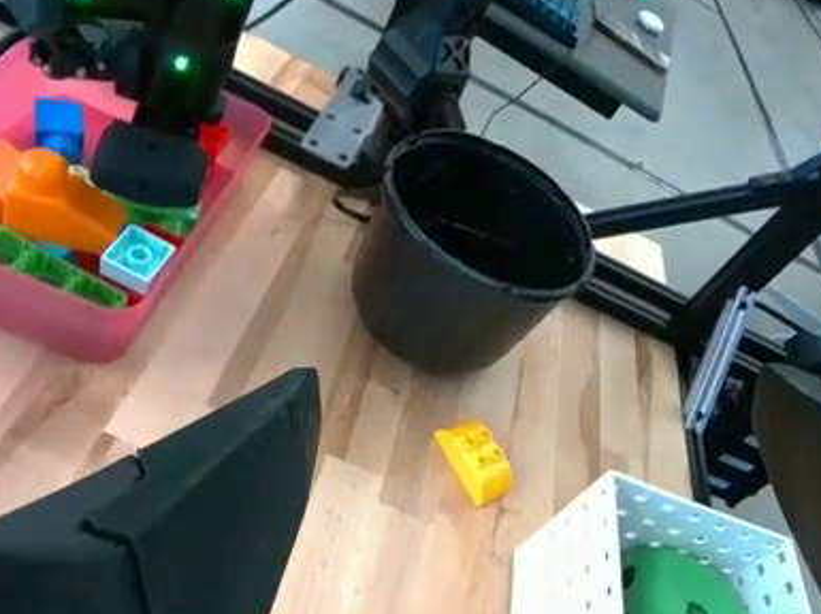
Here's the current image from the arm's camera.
**In the image, should the yellow block located at <478, 459> move up or down to reach the blue block located at <137, 256>?
Options: down | up**
up

**Measured from the white perforated plastic tray located at <564, 576>, is the yellow block located at <478, 459> up or down in the camera frame?
Options: up | down**
up

**Which way along the image's horizontal axis does the yellow block located at <478, 459> need to go to meet the blue block located at <137, 256>? Reply with left or right.
Options: left | right**
left

**At a 58 mm opening, is the blue block located at <137, 256> too wide for the gripper fingers?
Options: Yes | No**
No

**If the robot picked up the white perforated plastic tray located at <564, 576>, which horizontal direction would it need to carry it to reach the blue block located at <137, 256>?
Options: left | right**
left

